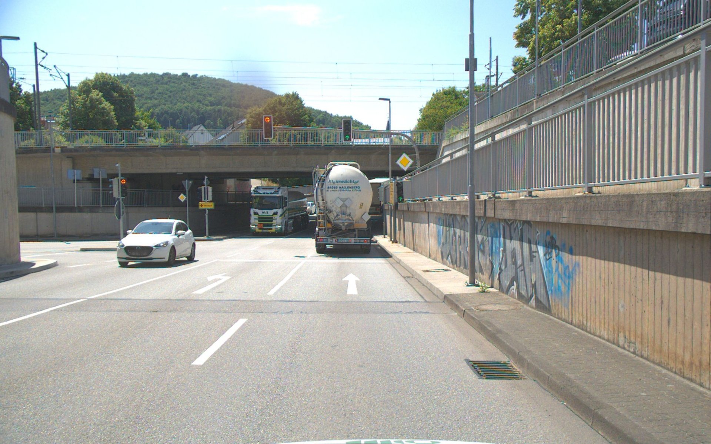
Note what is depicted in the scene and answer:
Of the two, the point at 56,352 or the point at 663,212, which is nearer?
the point at 663,212

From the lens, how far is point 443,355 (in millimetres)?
6933

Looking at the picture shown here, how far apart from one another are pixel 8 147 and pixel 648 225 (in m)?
18.5

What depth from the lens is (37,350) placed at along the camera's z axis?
7.05 metres

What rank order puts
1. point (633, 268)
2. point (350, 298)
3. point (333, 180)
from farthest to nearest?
1. point (333, 180)
2. point (350, 298)
3. point (633, 268)

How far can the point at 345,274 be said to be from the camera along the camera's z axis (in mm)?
17071

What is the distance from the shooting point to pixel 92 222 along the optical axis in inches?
1693

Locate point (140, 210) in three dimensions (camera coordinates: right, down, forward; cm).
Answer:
(-1671, -56, 4532)

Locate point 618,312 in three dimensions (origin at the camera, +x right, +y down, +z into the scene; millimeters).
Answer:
(2835, 987, 6585)

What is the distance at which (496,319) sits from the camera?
8.31 meters

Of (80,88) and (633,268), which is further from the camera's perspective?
(80,88)

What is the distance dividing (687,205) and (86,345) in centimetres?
678

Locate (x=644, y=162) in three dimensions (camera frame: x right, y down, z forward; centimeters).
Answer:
(291, -54, 613)

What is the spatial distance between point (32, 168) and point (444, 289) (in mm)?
41335

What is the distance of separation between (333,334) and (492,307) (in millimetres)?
2841

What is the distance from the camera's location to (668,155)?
5689mm

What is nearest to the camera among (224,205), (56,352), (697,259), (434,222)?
(697,259)

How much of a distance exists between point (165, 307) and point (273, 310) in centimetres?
188

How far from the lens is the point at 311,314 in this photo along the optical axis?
9935 mm

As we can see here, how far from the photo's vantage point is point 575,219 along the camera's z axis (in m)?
7.49

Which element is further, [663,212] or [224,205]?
[224,205]

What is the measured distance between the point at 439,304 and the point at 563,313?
310 centimetres

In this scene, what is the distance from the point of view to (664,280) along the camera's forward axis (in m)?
5.63
